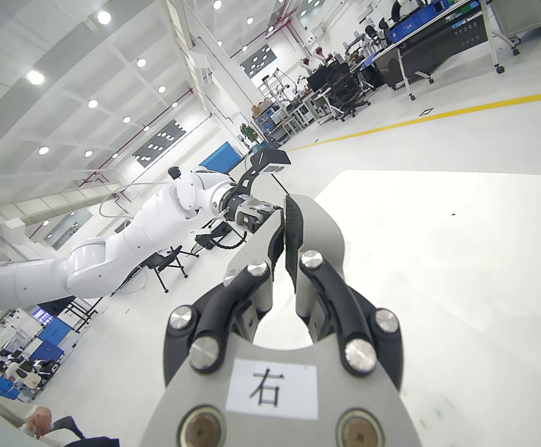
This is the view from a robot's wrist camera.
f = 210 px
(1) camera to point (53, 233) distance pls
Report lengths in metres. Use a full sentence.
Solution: Point (53, 233) is at a depth of 5.17m.
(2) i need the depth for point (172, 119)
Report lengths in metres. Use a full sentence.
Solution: The scene depth at point (172, 119) is 6.03m.
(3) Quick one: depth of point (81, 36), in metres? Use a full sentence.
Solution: The camera is separated from point (81, 36) by 2.56m.
